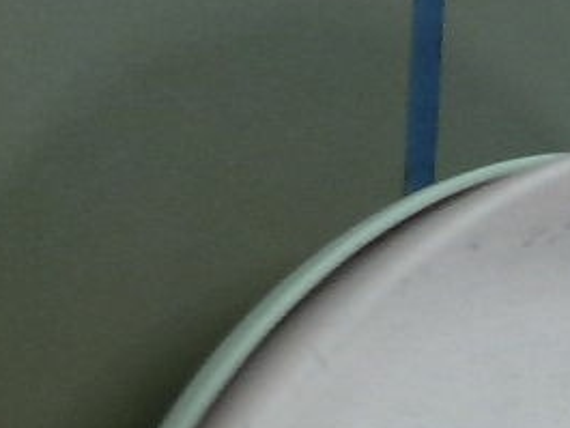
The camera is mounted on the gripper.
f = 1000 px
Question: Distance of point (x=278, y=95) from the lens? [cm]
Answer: 22.8

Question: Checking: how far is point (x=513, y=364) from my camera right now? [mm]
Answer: 240

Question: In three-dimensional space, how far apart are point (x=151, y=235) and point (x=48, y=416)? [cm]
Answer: 4.3

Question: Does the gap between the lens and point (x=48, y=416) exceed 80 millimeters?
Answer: Yes

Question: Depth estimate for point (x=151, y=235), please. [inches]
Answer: 8.3

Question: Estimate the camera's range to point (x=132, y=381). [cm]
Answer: 20.8

